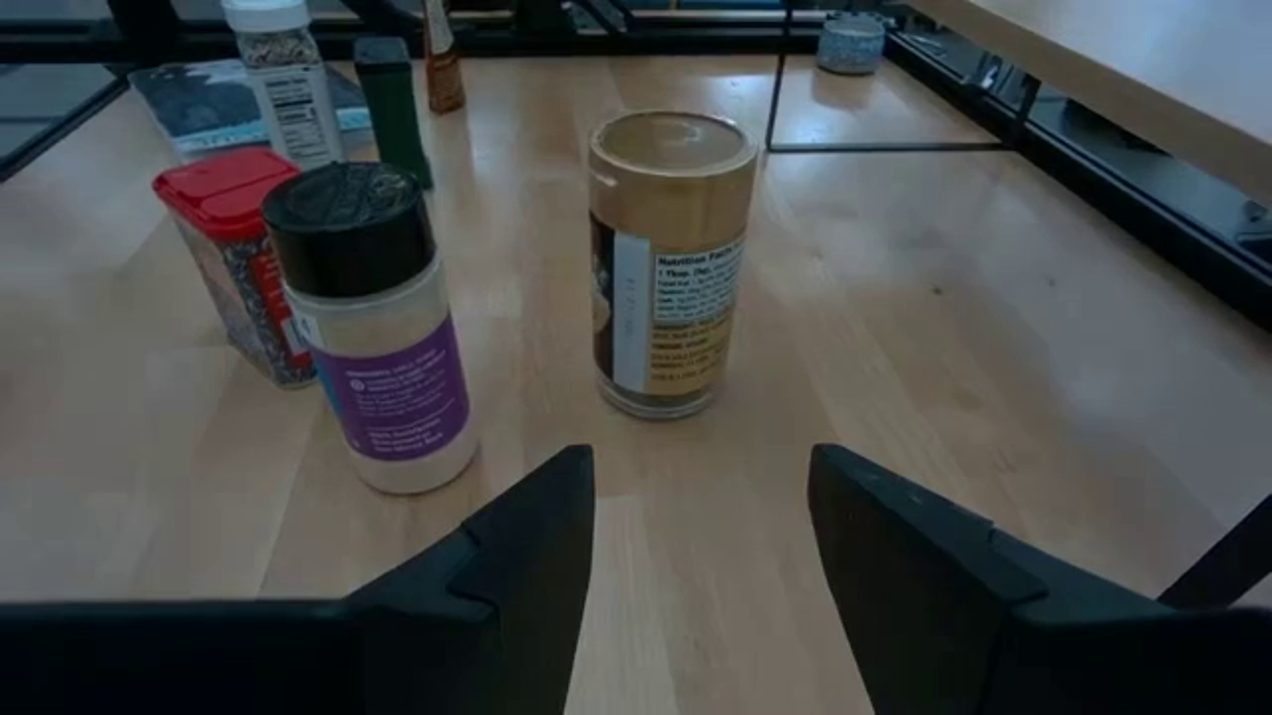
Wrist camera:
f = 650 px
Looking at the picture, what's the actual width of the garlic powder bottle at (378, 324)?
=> Best guess: 0.043 m.
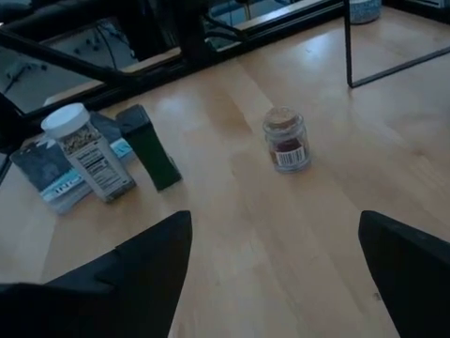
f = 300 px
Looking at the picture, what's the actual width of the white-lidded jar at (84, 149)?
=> Best guess: 0.042 m.
